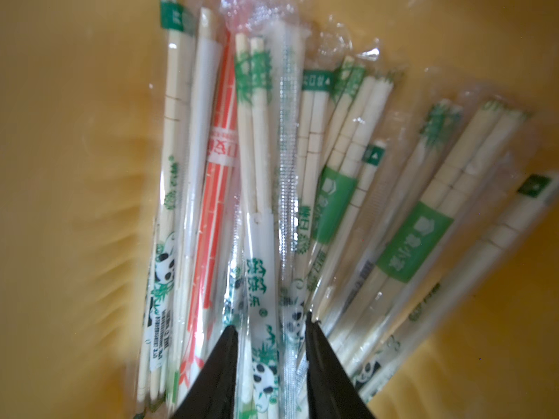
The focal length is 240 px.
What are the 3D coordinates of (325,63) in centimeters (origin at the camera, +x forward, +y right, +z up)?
(7.5, 1.5, 4.3)

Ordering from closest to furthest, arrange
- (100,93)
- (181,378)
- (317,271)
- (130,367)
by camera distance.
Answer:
(100,93) → (317,271) → (181,378) → (130,367)

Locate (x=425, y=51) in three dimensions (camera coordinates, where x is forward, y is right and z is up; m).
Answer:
(0.071, 0.044, 0.045)

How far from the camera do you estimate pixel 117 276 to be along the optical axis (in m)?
0.111

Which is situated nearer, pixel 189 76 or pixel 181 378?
pixel 189 76

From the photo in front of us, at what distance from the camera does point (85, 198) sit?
8.0 centimetres

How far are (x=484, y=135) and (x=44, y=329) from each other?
0.165 m

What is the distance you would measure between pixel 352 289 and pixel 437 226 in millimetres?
36

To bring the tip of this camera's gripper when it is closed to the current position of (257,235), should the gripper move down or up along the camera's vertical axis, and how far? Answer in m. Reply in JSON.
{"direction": "up", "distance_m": 0.042}

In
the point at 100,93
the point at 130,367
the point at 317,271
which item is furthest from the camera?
the point at 130,367

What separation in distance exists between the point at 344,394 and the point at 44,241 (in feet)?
0.327

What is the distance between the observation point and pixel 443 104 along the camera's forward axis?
7.3 centimetres

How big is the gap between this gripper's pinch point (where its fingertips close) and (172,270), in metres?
0.052

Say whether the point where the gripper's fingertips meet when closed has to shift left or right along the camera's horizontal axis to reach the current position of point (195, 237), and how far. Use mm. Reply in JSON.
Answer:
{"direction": "left", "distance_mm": 33}

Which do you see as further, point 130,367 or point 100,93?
point 130,367

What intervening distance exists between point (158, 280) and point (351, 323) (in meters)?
0.081

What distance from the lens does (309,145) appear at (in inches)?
3.07

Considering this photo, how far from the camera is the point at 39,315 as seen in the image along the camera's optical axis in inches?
3.32

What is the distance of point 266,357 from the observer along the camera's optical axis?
0.281ft

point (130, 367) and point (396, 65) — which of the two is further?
point (130, 367)

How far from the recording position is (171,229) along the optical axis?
9.2 cm

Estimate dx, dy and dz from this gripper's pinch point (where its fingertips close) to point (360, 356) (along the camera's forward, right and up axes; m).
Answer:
(0.000, 0.033, -0.006)

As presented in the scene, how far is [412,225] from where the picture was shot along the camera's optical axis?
81mm

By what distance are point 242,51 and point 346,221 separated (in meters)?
0.062

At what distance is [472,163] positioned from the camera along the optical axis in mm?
74

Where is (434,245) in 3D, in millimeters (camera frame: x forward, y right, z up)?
(81, 53, -12)

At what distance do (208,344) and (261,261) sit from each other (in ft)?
0.166
